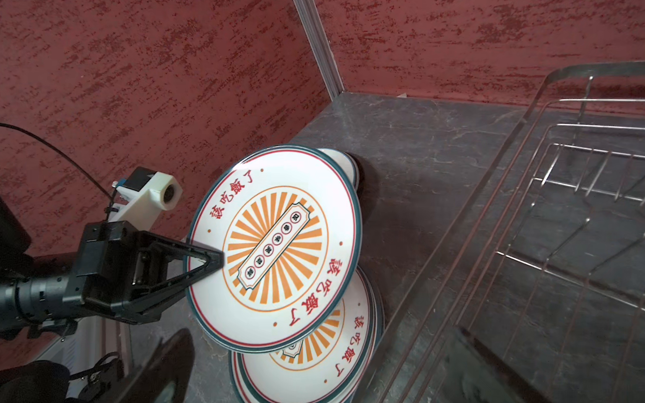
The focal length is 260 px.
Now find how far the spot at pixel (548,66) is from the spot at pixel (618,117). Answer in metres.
That's roughly 0.110 m.
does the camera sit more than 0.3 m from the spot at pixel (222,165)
Yes.
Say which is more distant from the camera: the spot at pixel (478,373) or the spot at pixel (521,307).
The spot at pixel (521,307) is farther.
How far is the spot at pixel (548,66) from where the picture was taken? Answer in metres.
I'd say 0.393 m.
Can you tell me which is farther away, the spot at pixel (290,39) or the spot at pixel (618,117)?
Farther: the spot at pixel (290,39)
